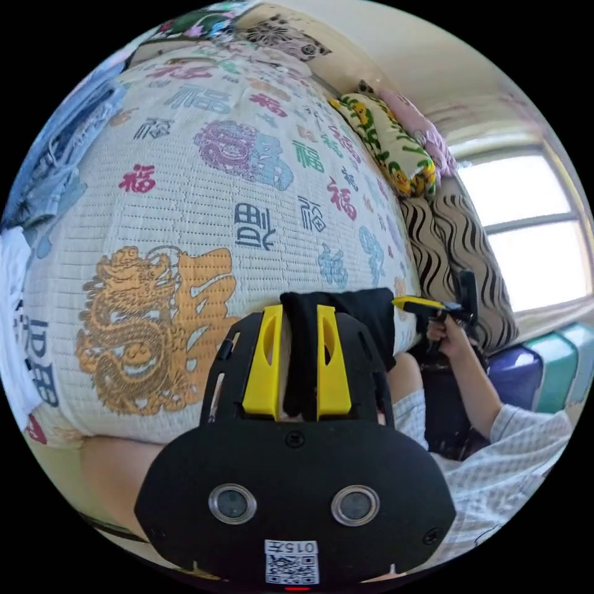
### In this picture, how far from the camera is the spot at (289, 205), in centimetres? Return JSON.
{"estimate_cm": 28.1}

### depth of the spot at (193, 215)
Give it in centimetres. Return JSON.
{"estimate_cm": 17.6}

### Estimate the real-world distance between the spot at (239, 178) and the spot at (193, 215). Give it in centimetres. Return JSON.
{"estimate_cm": 10.4}

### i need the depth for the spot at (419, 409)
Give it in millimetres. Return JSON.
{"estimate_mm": 374}

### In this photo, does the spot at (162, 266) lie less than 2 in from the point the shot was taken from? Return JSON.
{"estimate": false}

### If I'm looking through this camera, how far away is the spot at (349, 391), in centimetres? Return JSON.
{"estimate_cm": 6.7}

